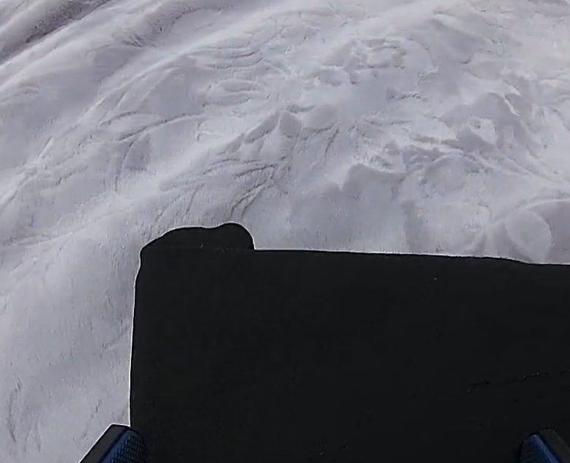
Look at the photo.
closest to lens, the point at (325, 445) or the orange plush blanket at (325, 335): No orange plush blanket in this image.
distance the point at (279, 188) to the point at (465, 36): 15.5 centimetres.
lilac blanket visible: Yes.
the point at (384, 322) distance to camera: 11.5 centimetres.
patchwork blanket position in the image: Not in view.
